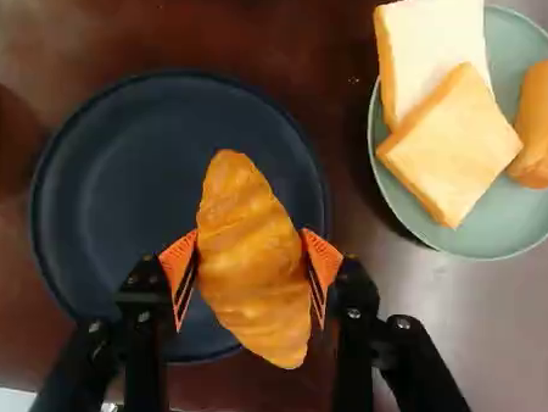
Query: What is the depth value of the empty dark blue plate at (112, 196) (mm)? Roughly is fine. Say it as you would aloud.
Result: two hundred forty-six millimetres
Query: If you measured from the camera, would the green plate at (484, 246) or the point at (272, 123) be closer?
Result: the point at (272, 123)
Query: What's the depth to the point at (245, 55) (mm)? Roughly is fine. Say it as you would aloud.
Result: two hundred sixty-seven millimetres
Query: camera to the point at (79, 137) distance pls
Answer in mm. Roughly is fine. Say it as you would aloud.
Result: two hundred thirty-two millimetres
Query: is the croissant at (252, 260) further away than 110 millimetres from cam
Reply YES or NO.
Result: YES
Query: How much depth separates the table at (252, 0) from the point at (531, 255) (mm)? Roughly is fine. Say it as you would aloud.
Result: seventy-eight millimetres
